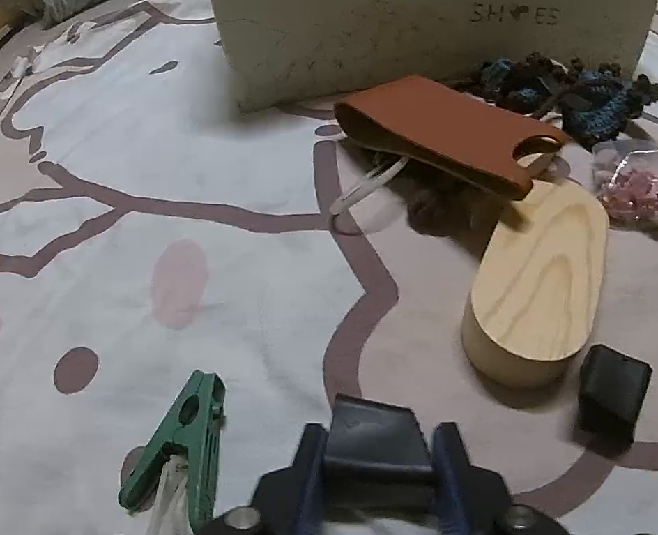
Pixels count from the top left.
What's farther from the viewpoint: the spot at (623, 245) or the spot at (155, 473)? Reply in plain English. Between the spot at (623, 245) and the spot at (155, 473), the one lying at greater depth is the spot at (623, 245).
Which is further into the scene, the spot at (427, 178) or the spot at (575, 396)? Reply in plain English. Of the spot at (427, 178) and the spot at (575, 396), the more distant from the viewpoint is the spot at (427, 178).
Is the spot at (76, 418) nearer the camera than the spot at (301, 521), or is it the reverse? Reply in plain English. Between the spot at (76, 418) and the spot at (301, 521), the one that comes first in depth is the spot at (301, 521).
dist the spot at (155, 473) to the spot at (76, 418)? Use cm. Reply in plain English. The estimated distance from the spot at (76, 418) to the spot at (155, 473) is 4.5 cm.
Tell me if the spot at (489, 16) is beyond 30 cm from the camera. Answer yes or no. no
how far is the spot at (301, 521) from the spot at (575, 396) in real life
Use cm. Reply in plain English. The Euclidean distance from the spot at (575, 396) to the spot at (301, 521) measures 10.1 cm.
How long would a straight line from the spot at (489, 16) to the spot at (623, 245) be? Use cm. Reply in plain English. The Euclidean distance from the spot at (489, 16) to the spot at (623, 245) measures 16.5 cm.
